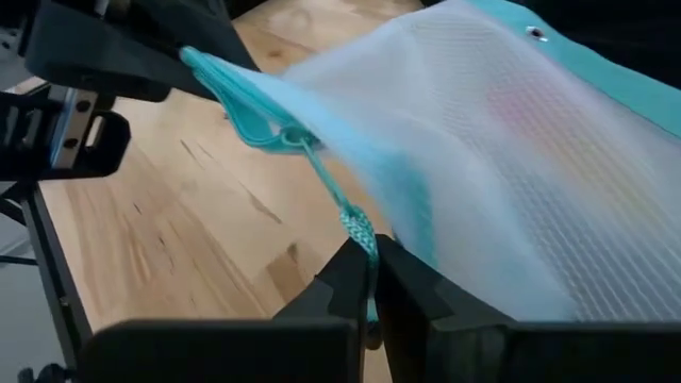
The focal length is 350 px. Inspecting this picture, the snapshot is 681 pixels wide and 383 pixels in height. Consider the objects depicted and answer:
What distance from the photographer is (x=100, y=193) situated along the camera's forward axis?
307 mm

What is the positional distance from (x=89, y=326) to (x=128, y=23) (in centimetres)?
19.8

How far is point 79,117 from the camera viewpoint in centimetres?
15.9

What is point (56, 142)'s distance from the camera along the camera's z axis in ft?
0.525

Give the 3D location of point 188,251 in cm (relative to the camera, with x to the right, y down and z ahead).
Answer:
(-10.6, 4.3, 24.5)

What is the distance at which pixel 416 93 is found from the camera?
0.185 m

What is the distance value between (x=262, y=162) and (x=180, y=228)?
8.2 cm

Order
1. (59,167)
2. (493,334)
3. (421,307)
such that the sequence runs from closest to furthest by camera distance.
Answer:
(493,334), (421,307), (59,167)

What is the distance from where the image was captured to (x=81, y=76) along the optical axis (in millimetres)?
131

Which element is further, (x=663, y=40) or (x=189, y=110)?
(x=189, y=110)

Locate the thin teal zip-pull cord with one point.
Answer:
[358,228]

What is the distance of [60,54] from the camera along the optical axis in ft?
0.403

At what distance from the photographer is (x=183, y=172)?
0.303 meters

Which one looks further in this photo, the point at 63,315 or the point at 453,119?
the point at 63,315

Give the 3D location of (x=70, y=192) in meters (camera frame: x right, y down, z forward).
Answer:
(-0.247, 0.001, 0.316)

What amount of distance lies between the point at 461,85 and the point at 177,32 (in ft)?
0.464

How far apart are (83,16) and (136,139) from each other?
257 mm

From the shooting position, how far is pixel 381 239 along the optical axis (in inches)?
3.84
